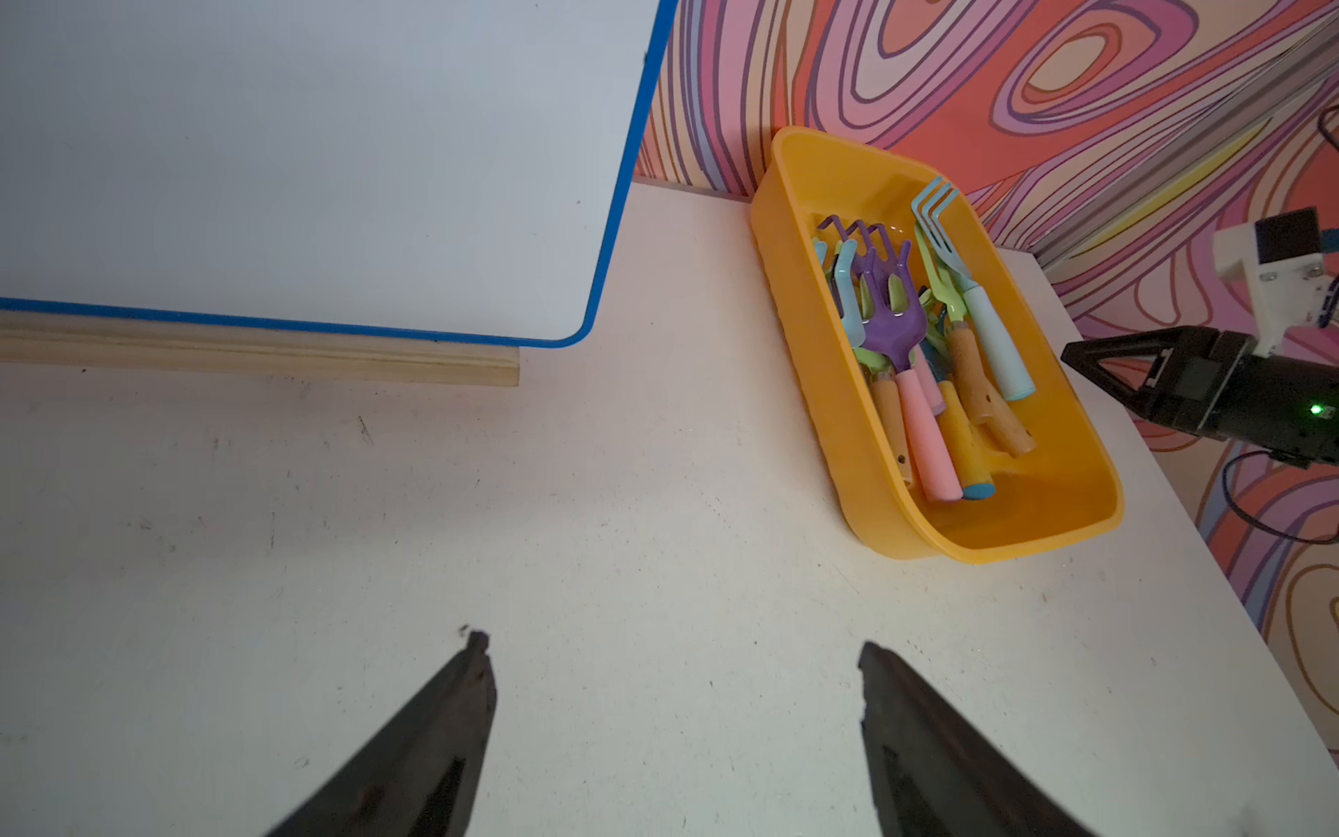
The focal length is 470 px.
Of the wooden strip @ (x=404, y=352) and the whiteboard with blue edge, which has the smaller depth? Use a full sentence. Depth-wise, of the wooden strip @ (x=404, y=352) and the whiteboard with blue edge, the nearer is the whiteboard with blue edge.
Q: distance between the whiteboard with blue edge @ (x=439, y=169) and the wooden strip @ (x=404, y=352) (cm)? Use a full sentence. From the whiteboard with blue edge @ (x=439, y=169) to the wooden strip @ (x=404, y=352) it is 9.0 centimetres.
